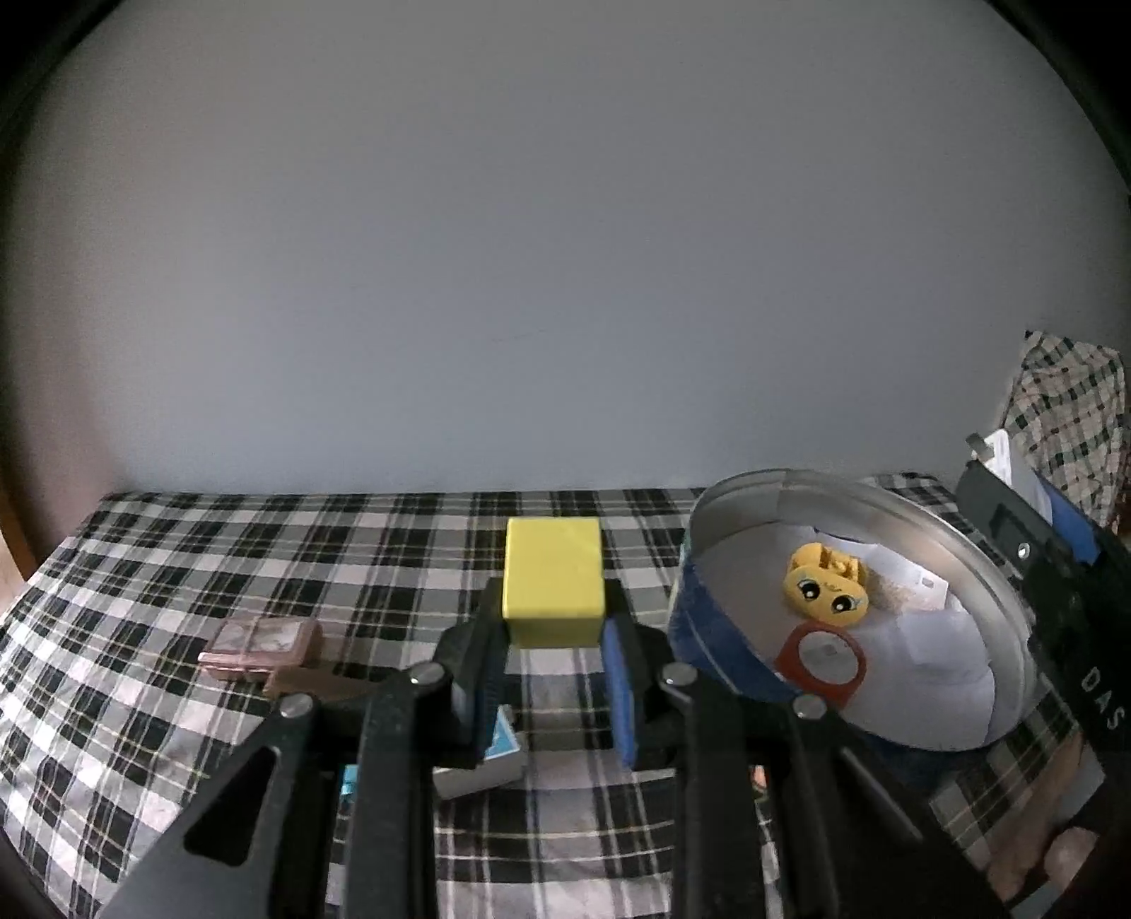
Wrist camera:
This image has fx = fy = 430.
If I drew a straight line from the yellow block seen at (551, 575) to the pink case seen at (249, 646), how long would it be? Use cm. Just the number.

20

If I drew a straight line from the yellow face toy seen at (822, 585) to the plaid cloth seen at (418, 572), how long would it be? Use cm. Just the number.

27

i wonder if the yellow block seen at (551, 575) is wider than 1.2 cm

Yes.

